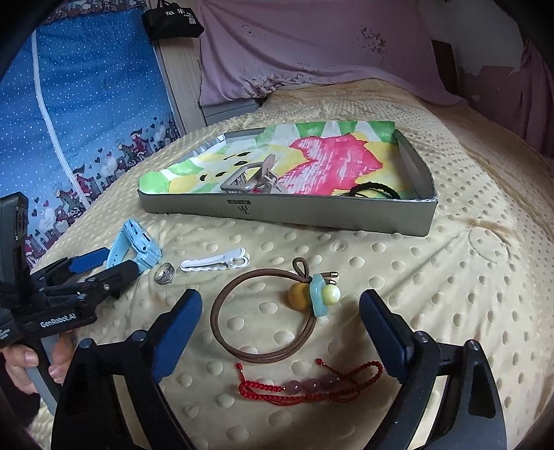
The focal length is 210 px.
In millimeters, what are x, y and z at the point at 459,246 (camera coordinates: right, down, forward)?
(145, 11, 125)

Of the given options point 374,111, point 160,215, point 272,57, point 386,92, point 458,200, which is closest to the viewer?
point 458,200

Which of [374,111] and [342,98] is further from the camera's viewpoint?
[342,98]

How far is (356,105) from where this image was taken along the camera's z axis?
0.618 m

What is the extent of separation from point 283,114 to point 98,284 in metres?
0.655

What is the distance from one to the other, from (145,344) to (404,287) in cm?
14.0

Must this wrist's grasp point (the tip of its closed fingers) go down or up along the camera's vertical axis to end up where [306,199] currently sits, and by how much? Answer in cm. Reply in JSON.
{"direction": "up", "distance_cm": 6.2}

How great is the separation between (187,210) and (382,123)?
32.9 cm

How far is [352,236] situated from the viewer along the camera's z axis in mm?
159

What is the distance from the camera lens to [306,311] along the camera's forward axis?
11.6cm

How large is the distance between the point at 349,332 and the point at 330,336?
1.1cm

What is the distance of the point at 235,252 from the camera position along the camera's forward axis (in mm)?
165

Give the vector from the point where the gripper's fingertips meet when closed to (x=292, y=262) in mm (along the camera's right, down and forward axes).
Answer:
(9, -17, 15)

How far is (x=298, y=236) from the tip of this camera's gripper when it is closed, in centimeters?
6.1

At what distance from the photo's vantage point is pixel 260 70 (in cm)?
109.2

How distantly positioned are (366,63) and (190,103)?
1.230m

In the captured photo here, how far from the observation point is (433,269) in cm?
11.7

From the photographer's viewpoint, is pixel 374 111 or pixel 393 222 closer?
pixel 393 222

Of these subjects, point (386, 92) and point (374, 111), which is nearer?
point (374, 111)

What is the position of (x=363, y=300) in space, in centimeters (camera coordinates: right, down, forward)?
(4.4, 3.5, 10.1)

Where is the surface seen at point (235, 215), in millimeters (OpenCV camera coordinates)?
(-40, -17, 198)

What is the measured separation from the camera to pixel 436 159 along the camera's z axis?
0.239m

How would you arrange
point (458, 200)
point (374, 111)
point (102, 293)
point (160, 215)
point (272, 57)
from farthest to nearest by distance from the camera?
point (272, 57) → point (374, 111) → point (160, 215) → point (458, 200) → point (102, 293)

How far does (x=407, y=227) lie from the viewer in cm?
14.4

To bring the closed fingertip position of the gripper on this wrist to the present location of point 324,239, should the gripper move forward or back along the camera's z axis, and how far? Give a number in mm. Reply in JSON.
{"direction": "forward", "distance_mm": 38}

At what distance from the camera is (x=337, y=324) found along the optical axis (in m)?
0.108

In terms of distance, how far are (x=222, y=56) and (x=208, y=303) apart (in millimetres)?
1645
